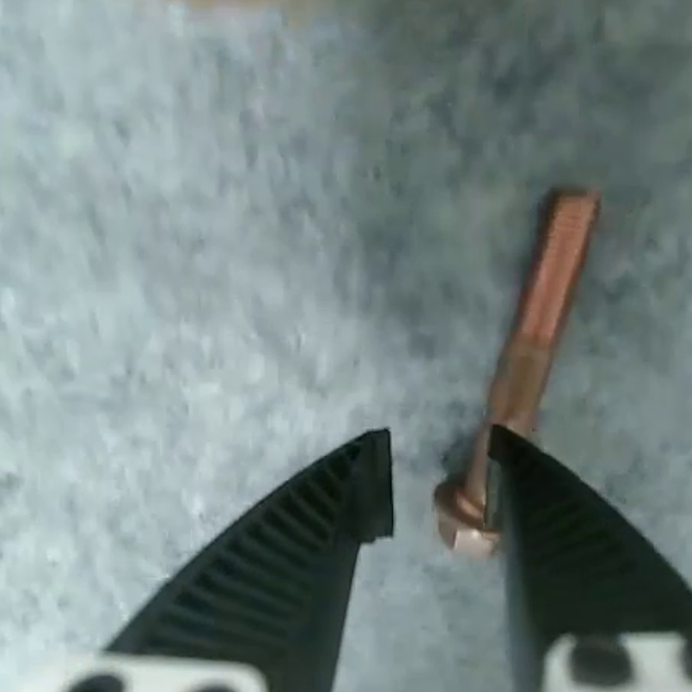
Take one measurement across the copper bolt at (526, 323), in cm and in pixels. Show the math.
Real size ≈ 7.5 cm
Opposite edges: (456, 547), (569, 191)
Apparent size = sqrt((569 - 456)^2 + (547 - 191)^2) = 374 px
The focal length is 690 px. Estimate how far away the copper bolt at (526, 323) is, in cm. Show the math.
Distance from the camera = focal length * real size / apparent size = 690 * 7.5 / 374 = 13.8 cm
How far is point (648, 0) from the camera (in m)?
0.12
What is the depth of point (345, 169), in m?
0.13
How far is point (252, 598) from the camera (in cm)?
8.9
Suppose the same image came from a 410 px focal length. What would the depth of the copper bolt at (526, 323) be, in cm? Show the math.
Distance from the camera = focal length * real size / apparent size = 410 * 7.5 / 374 = 8.2 cm
